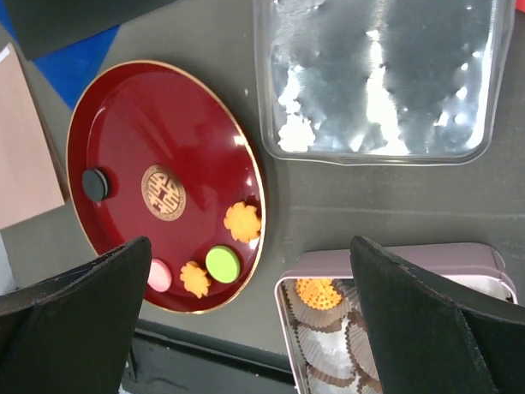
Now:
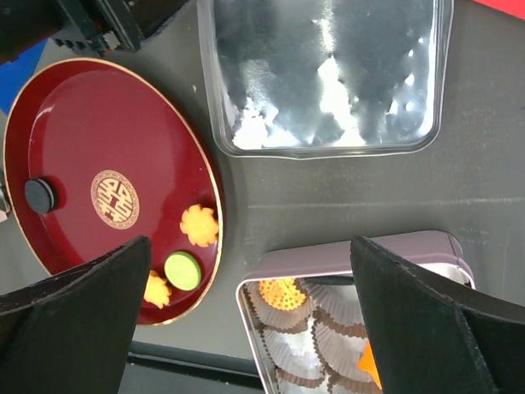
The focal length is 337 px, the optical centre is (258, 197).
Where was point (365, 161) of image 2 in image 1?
[409, 170]
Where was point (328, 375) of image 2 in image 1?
[358, 376]
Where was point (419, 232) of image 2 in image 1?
[460, 243]
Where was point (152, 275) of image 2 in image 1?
[193, 266]
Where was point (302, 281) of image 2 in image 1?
[339, 282]
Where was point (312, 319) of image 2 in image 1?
[346, 320]
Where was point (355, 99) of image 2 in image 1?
[404, 110]
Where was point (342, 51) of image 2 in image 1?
[393, 63]
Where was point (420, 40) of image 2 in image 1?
[475, 54]
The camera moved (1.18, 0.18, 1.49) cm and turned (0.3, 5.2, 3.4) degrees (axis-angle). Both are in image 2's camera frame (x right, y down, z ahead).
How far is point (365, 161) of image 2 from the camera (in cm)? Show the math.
In image 1: (409, 170)
Lens distortion: small
Without the rotation = (409, 170) rotated by (-0.3, -5.2, -3.4) degrees = (372, 165)
Parallax in x = 372 - 365 = 7 px, too small to triangulate
Estimated depth ≈ 27.6 cm
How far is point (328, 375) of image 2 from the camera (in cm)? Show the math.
In image 1: (358, 376)
Lens distortion: small
Without the rotation = (358, 376) rotated by (-0.3, -5.2, -3.4) degrees = (336, 369)
Parallax in x = 336 - 328 = 8 px, too small to triangulate
Estimated depth ≈ 30.8 cm
